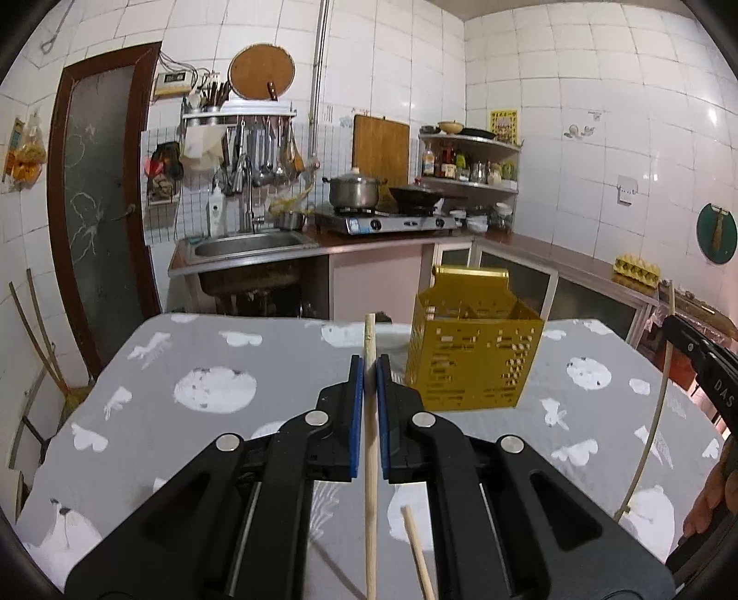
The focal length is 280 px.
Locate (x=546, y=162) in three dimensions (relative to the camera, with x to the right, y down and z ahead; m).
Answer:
(1.229, -0.909, 1.536)

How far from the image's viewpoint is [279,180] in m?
1.36

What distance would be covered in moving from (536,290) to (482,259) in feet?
1.25

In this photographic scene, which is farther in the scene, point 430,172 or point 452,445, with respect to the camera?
point 430,172

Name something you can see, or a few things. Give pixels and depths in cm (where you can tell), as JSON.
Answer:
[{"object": "wooden chopstick", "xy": [370, 337], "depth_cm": 13.5}, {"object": "loose chopstick", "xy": [418, 549]}, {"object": "sink", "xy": [249, 244]}, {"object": "yellow perforated utensil holder", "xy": [473, 356], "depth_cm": 30.4}, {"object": "pot", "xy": [354, 194], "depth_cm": 129.1}]

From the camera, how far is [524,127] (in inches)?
62.68

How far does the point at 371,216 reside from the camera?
1.32 meters

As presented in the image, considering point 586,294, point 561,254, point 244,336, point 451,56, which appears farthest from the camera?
point 451,56

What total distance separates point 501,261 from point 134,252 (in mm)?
1991

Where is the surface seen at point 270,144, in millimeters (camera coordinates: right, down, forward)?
(-515, -780, 1279)

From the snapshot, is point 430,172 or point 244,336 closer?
point 244,336

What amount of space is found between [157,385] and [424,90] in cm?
225.8

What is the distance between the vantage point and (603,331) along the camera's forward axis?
0.52 metres

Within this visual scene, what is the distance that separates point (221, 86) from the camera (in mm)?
990

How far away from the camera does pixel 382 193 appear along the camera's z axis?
66.86 inches

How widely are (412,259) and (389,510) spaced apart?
130.6 cm

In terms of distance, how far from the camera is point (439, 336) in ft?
0.97

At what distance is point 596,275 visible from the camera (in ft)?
3.29
